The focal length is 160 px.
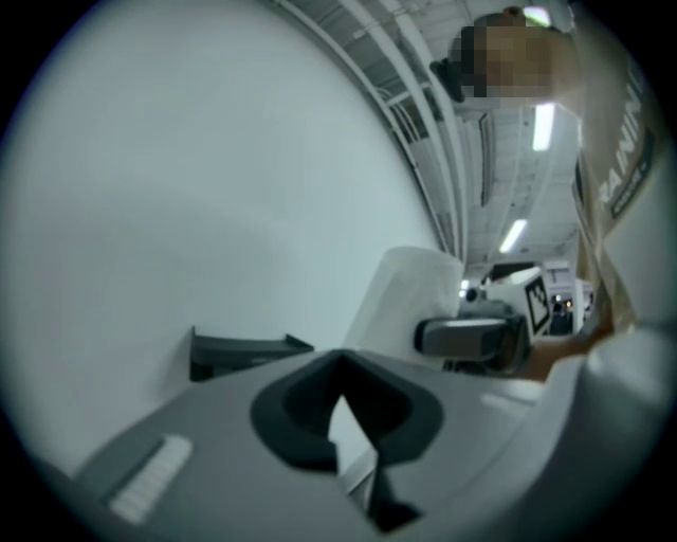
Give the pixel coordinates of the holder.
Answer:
[238,348]

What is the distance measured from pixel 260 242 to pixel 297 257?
0.091 metres

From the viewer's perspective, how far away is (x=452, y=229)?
7.253 ft

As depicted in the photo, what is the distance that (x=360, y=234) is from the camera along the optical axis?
0.558m

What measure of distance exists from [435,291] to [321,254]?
32.7cm

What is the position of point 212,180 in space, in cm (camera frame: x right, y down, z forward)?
(-22.1, -15.8, 21.1)

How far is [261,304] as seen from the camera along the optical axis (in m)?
0.283

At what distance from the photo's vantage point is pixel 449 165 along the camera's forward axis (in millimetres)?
1193

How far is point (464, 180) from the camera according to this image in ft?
4.022

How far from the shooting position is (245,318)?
0.259 m

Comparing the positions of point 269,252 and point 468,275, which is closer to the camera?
point 269,252

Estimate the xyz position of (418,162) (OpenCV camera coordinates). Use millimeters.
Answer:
(759, -1051, 1277)

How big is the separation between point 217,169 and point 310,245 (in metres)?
0.253

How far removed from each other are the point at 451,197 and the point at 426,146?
67.3cm

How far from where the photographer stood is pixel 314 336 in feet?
1.242

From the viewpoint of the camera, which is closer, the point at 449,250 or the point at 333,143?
the point at 333,143

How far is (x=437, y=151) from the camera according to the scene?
103.8 cm

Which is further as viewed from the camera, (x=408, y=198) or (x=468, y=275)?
(x=468, y=275)
